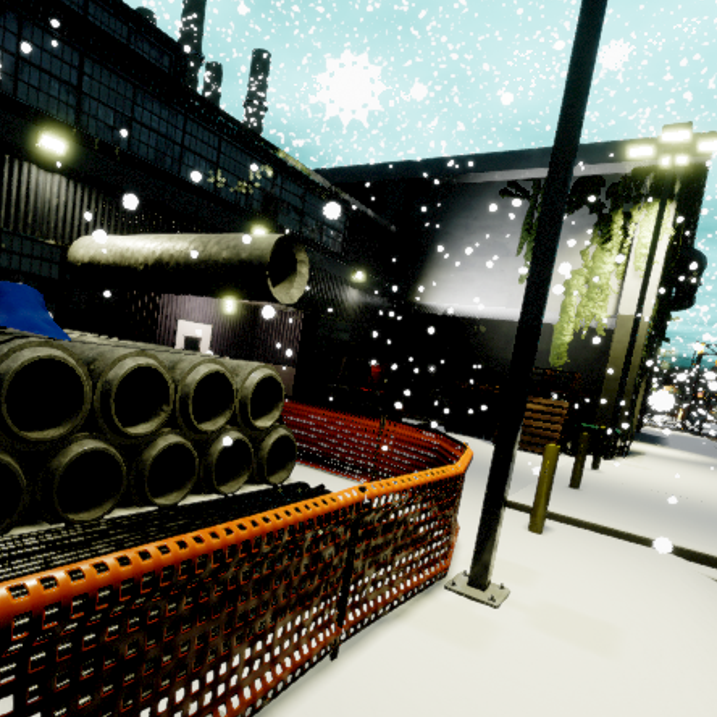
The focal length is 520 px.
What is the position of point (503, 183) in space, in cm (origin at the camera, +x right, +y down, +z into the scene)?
(560, -685, 2236)

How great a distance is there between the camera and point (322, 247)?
59.8 ft

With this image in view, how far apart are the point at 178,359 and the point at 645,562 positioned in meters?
6.79

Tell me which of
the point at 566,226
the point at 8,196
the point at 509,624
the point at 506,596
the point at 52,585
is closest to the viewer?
the point at 52,585

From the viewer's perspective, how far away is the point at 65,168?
10.1 meters

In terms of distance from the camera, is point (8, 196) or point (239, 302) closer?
point (8, 196)

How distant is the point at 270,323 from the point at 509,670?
15.7 meters

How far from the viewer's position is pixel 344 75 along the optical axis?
130 centimetres

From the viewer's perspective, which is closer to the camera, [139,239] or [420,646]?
[420,646]

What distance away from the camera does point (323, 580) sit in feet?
10.5

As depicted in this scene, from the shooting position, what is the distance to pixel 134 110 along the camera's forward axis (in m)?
11.6

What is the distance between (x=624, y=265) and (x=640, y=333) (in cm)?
258

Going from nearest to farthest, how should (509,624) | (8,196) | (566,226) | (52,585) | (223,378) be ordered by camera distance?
(52,585) < (509,624) < (223,378) < (8,196) < (566,226)

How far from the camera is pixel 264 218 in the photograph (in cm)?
1545

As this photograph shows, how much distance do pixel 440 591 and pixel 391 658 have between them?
144 cm

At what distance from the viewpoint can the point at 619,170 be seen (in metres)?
20.2

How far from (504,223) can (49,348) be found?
66.3ft

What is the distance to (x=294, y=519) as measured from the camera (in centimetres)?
274

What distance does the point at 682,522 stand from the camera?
9562 millimetres

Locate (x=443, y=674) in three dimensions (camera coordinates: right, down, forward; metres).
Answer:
(0.59, 2.24, 3.51)

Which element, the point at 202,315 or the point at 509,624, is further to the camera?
the point at 202,315

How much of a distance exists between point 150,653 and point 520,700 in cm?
266

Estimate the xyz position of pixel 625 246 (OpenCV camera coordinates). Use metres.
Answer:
(9.07, -3.73, 19.55)
